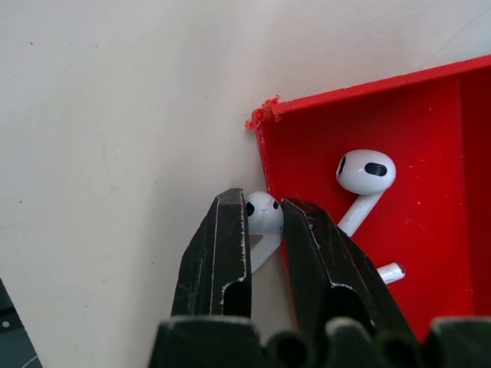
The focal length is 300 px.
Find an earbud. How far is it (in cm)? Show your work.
Location: (265, 212)
Edge pixels: (263, 192), (268, 257)
Size in pixels = √((268 − 263)² + (257 − 192)²) = 65 px
Physical size ≈ 2.3 cm
Depth = focal length × physical size / size in pixels = 300 × 2.3 / 65 = 10.6 cm
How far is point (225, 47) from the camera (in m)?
0.093
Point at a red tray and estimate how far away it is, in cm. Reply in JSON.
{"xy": [433, 183], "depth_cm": 10.8}
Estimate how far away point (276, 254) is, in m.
0.108
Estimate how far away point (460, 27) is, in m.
0.098
